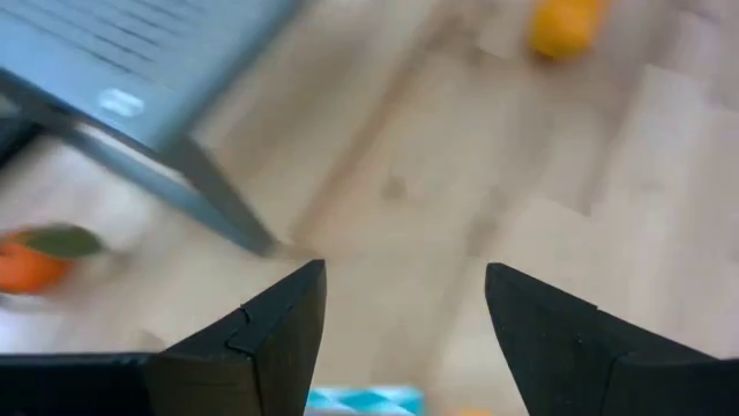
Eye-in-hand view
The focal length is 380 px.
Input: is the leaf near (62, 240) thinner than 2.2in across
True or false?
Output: true
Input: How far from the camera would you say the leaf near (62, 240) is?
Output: around 23.9cm
